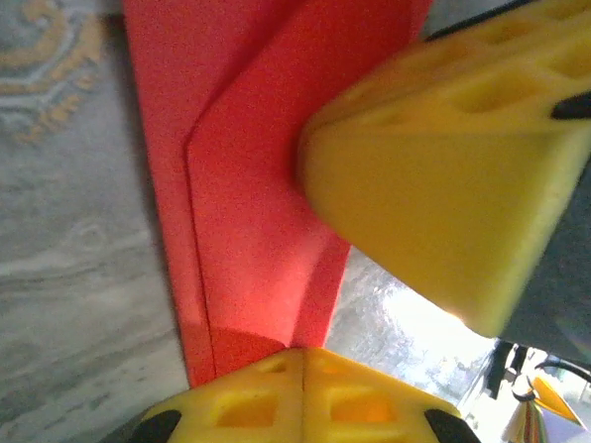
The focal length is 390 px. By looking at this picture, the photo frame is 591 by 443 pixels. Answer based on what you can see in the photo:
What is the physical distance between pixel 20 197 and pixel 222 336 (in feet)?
0.133

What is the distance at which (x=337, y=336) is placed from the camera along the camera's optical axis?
0.107m

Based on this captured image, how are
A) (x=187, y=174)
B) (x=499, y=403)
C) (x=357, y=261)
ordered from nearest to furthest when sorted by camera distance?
(x=187, y=174), (x=357, y=261), (x=499, y=403)

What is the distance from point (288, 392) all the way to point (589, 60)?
70 mm

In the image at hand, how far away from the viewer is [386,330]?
131mm

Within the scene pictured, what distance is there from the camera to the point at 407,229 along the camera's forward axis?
58 mm

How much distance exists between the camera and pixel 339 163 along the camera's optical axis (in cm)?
6.1

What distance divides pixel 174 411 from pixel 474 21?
0.091 m

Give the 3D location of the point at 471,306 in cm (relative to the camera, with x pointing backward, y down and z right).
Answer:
(-5.7, 1.3, 2.6)

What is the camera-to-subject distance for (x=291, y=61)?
0.202 ft

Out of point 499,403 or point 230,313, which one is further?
point 499,403

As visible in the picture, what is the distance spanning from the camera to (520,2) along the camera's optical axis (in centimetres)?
7.7

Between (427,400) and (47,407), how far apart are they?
0.190 feet

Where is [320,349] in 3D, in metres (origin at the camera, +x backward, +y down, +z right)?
(-0.088, 0.029, 0.006)

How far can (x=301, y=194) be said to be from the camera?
0.239ft

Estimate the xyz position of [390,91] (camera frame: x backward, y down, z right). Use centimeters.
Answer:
(-6.6, -2.2, 1.6)

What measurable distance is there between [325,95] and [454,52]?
0.025 m

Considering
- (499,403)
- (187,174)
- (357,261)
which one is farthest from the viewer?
(499,403)

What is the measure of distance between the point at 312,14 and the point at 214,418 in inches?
2.68

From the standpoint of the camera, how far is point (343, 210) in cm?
6.4

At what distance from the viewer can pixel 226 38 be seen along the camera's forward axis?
52 millimetres

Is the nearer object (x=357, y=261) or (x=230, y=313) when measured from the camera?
(x=230, y=313)
